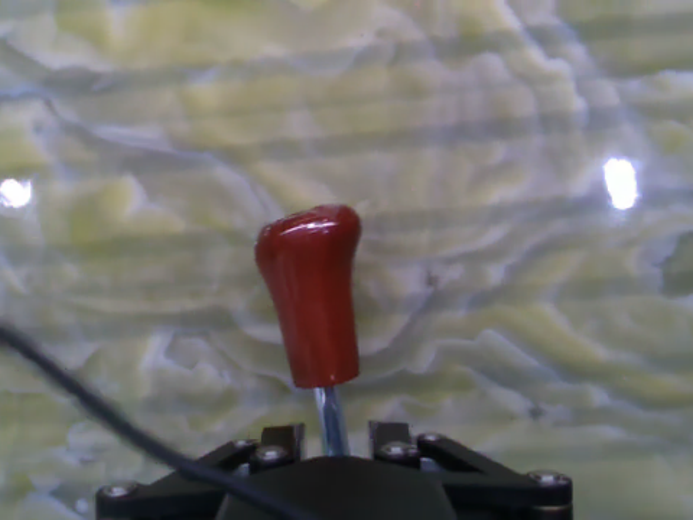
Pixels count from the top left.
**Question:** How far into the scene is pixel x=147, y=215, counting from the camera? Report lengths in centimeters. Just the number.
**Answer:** 31.8

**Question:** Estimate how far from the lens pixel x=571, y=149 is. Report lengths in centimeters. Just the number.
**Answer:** 30.9

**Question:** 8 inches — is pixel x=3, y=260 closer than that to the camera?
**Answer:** No

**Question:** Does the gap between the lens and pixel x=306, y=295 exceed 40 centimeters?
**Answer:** No

